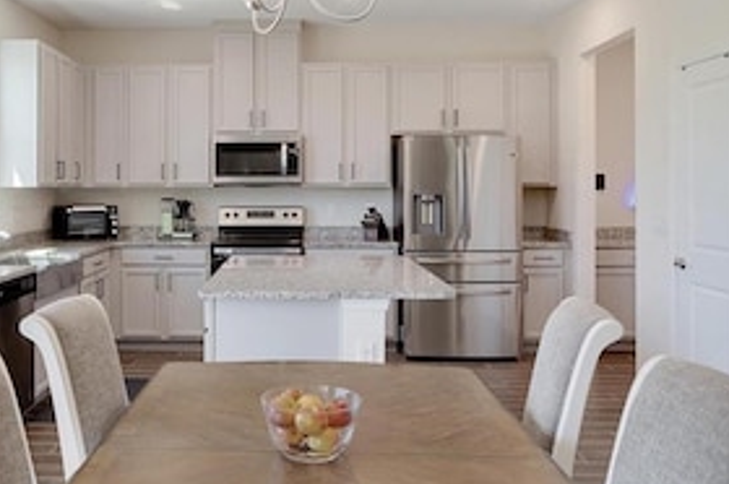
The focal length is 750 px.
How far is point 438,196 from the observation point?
5.61 metres

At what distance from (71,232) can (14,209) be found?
62 cm

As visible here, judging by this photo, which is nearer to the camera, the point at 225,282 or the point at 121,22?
the point at 225,282

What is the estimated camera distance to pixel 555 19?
6023 mm

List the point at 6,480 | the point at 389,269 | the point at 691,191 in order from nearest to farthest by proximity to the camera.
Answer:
the point at 6,480 → the point at 389,269 → the point at 691,191

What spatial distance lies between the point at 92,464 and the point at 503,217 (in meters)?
4.53

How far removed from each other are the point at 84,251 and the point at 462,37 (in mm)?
3455

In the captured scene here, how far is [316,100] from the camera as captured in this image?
5.93 m

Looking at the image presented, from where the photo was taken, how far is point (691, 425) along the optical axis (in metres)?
1.32

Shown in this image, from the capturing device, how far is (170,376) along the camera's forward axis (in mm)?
2075

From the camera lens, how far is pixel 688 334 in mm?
4143

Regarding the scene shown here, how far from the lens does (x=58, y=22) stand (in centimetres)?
574

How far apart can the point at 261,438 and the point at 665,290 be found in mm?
3334

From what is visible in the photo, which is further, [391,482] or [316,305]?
[316,305]

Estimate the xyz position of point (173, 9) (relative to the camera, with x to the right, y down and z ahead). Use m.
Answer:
(-1.42, -1.72, 5.35)

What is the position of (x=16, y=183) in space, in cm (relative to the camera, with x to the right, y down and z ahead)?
(-233, -39, 480)

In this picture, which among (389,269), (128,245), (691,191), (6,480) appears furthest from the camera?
(128,245)

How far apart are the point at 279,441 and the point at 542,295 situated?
477 centimetres

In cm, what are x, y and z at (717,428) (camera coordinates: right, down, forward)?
(54, 28, 126)

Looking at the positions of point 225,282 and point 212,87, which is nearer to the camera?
point 225,282

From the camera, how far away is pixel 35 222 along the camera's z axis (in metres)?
5.52

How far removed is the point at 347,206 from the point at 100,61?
2410 mm

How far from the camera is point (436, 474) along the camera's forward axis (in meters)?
1.43
